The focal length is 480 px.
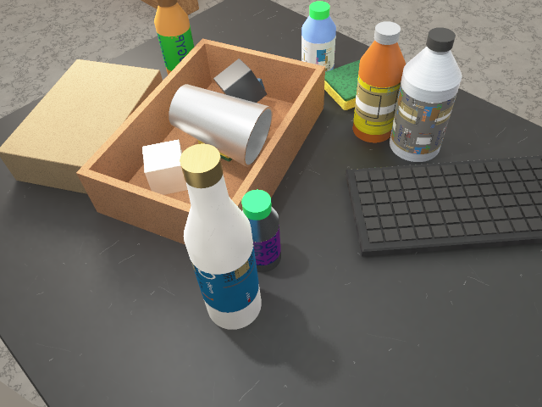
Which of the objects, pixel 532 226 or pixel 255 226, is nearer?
pixel 255 226

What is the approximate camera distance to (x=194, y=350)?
505 millimetres

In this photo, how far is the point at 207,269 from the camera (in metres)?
0.424

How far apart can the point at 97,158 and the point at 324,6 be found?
392 millimetres

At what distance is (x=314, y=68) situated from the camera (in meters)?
0.677

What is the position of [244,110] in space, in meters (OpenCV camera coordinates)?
(-0.032, -0.111, 0.578)

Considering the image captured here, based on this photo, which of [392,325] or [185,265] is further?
[185,265]

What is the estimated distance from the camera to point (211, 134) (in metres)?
0.590

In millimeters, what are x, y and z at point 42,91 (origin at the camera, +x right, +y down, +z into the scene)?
(-1046, -514, 2224)

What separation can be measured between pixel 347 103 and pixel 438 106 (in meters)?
0.167

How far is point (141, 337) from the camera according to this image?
1.695 ft

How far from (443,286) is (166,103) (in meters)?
0.438

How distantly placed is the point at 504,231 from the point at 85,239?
0.504 m

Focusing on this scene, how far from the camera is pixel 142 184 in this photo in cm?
65.2

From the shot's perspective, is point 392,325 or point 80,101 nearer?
point 392,325

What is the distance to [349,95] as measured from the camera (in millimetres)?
715

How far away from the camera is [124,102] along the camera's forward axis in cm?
67.9
